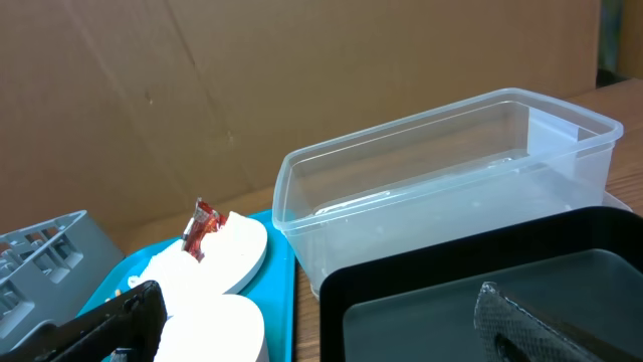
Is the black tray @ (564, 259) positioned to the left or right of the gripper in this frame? right
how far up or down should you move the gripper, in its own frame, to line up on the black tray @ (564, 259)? down: 116 mm
